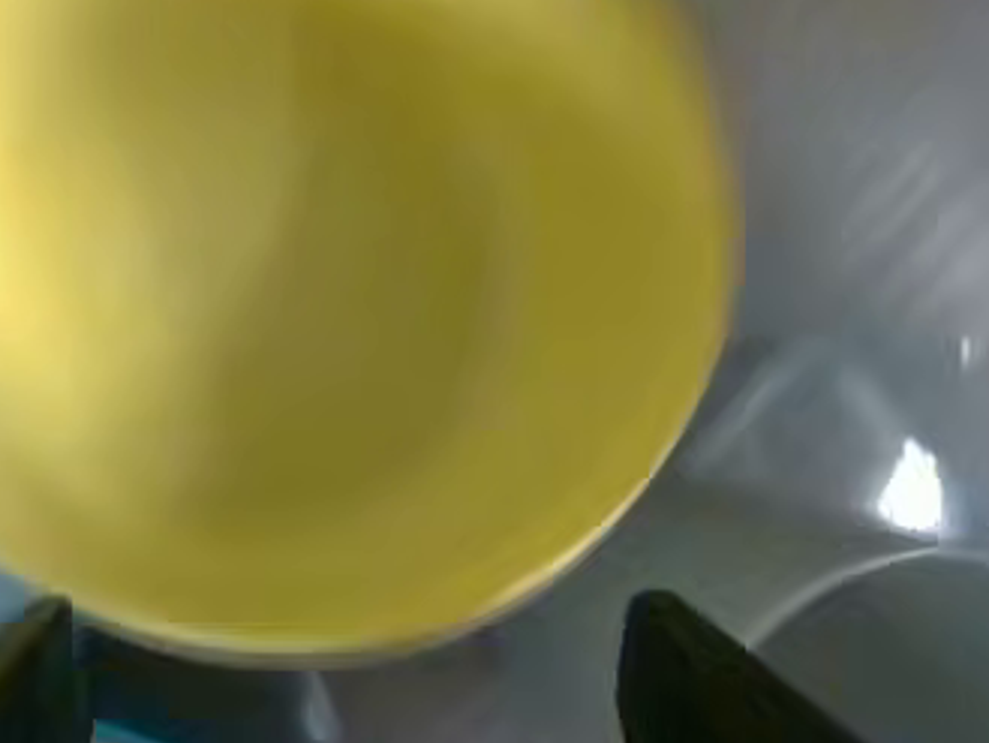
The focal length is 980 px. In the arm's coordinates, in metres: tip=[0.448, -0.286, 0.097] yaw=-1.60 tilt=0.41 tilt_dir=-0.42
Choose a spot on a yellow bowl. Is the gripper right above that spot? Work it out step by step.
Yellow bowl: at (241, 209)
Where the gripper would land: (289, 462)
Gap right in the picture ≈ -0.008 m
Gap up in the picture ≈ 0.044 m
Picture right, in the arm's axes = (cos(yaw), sin(yaw)) = (cos(-1.60), sin(-1.60)) = (-0.029, -1.000)
Picture up, in the arm's axes = (-sin(yaw), cos(yaw)) = (1.000, -0.029)
Move = gap right × picture right + gap up × picture up = -0.008 × (-0.029, -1.000) + 0.044 × (1.000, -0.029) = (0.044, 0.007) m
New position = tip + move = (0.448, -0.286) + (0.044, 0.007) = (0.492, -0.279) m
Distance to move = √(0.044² + 0.007²) = 0.045 m
Lined up (within 0.02 m)? 0.045 ≥ 0.02, so no
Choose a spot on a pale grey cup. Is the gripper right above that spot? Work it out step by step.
Pale grey cup: at (948, 690)
Where the gripper would land: (289, 462)
Gap right in the picture ≈ 0.160 m
Gap up in the picture ≈ -0.067 m
Picture right, in the arm's axes = (cos(yaw), sin(yaw)) = (cos(-1.60), sin(-1.60)) = (-0.029, -1.000)
Picture up, in the arm's axes = (-sin(yaw), cos(yaw)) = (1.000, -0.029)
Move = gap right × picture right + gap up × picture up = 0.160 × (-0.029, -1.000) + (-0.067) × (1.000, -0.029) = (-0.072, -0.158) m
New position = tip + move = (0.448, -0.286) + (-0.072, -0.158) = (0.376, -0.444) m
Distance to move = √((-0.072)² + (-0.158)²) = 0.174 m
Lined up (within 0.02 m)? 0.174 ≥ 0.02, so no
